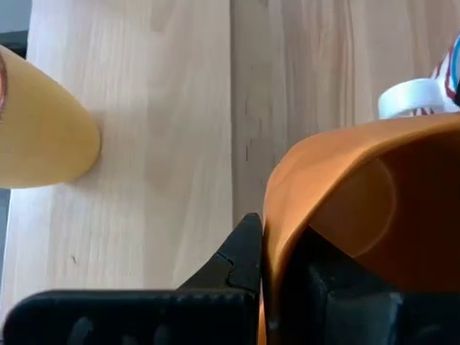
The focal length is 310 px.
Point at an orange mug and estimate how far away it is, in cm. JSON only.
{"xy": [18, 140], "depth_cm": 17.2}
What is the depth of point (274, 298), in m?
0.070
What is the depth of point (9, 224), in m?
0.262
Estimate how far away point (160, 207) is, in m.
0.243
